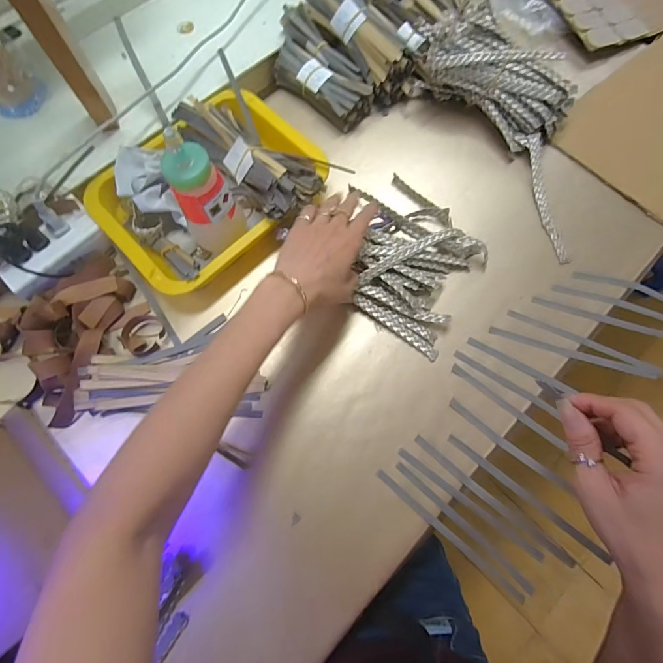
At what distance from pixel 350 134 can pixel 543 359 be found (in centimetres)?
38.3

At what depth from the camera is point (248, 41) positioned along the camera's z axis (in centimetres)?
52.2

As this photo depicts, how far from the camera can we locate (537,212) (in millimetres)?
474

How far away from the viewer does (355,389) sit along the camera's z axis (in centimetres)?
41.2

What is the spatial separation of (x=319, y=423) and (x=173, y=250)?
0.261 m

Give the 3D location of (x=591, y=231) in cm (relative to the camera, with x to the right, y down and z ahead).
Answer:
(33.1, -12.8, 47.9)

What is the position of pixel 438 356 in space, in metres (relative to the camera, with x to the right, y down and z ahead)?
(0.120, 0.028, 0.424)

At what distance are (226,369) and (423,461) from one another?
235mm

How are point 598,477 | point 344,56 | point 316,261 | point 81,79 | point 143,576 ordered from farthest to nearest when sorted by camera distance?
point 344,56 → point 81,79 → point 316,261 → point 598,477 → point 143,576

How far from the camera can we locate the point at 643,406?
0.276 m

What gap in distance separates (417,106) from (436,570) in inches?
24.64

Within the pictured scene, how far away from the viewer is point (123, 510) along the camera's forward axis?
9.05 inches

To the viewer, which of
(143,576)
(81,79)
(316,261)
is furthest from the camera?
(81,79)

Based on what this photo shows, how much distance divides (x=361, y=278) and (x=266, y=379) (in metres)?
0.156

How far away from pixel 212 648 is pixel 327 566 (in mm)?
124

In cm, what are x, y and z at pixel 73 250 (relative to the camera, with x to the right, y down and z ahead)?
(-30.3, -9.5, 42.9)

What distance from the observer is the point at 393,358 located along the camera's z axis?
422 mm

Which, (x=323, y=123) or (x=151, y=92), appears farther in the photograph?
(x=323, y=123)

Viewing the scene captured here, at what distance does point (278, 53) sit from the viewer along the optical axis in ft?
1.665

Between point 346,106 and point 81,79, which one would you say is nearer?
point 81,79

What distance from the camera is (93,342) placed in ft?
1.323

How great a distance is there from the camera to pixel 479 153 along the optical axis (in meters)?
0.498

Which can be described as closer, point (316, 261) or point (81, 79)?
point (316, 261)
